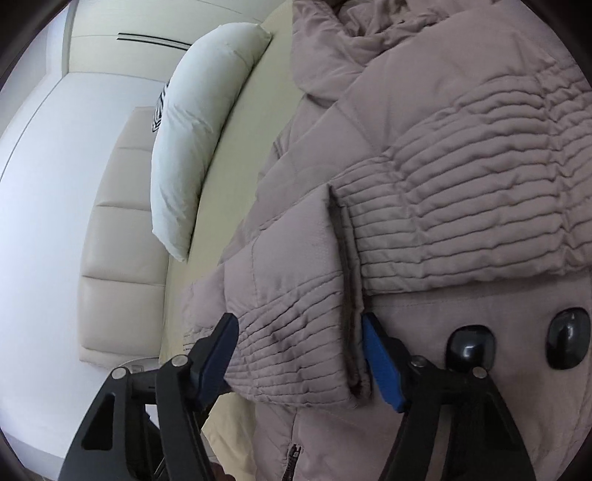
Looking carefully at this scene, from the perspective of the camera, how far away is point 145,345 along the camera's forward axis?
0.93 metres

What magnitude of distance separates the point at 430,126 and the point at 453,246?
0.05 metres

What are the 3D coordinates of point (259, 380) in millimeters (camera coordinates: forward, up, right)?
(138, -85, -25)

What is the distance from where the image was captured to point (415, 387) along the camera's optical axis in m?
0.06

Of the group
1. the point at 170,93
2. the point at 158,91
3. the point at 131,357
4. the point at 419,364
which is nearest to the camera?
the point at 419,364

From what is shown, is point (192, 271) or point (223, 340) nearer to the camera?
point (223, 340)

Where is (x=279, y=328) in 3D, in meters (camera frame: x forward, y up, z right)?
(0.121, -0.040, -0.009)

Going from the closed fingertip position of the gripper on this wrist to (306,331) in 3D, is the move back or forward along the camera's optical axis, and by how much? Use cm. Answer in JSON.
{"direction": "back", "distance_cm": 2.4}

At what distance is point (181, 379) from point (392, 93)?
153mm

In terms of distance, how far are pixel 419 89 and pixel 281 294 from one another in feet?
0.41

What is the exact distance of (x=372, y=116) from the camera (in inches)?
3.83

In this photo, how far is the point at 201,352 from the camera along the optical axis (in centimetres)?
8.1

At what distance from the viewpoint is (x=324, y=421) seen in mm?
110

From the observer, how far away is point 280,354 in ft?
0.40

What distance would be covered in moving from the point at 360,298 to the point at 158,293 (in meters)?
1.21

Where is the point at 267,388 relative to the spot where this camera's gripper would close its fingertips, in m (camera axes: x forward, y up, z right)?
(0.003, -0.051, -0.020)

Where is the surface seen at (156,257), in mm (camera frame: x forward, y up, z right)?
(1064, -3, -753)

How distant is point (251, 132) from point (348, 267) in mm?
412

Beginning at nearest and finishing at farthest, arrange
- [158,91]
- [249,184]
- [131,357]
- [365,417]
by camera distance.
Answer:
[365,417] < [249,184] < [131,357] < [158,91]

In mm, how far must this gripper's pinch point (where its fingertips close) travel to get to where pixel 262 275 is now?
33

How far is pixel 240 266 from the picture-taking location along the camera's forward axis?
0.523 feet

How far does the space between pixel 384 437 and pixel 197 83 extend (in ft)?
2.51

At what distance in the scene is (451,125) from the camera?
0.06 meters

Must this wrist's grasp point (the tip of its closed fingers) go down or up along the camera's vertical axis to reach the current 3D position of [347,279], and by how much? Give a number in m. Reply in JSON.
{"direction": "up", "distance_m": 0.026}

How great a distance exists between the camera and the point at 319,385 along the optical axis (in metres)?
0.10

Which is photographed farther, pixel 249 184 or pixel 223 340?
pixel 249 184
